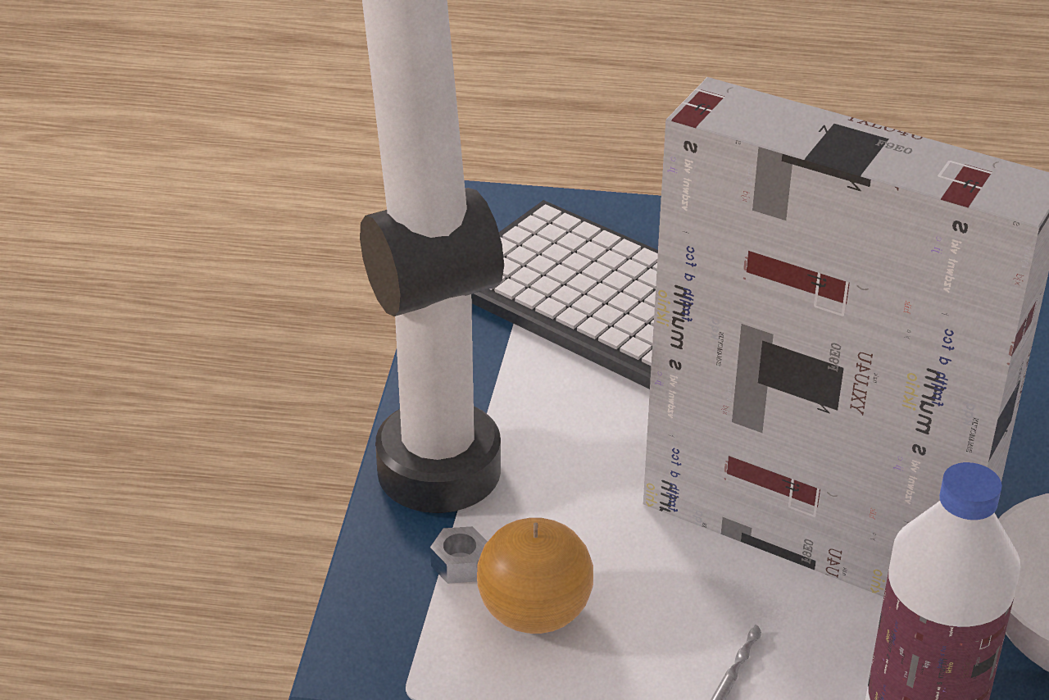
> Which is nearest the camera out of point (x=837, y=508) and the bottle at pixel (x=946, y=596)? Use a full sentence.
Checking point (x=837, y=508) against the bottle at pixel (x=946, y=596), the one with less depth is the bottle at pixel (x=946, y=596).
> The nut at pixel (x=454, y=545) is less than 20 in from camera, true? (Y/N)
N
> Is the gap between the camera and the box at pixel (x=832, y=325) smaller than 86 in? (Y/N)
Y
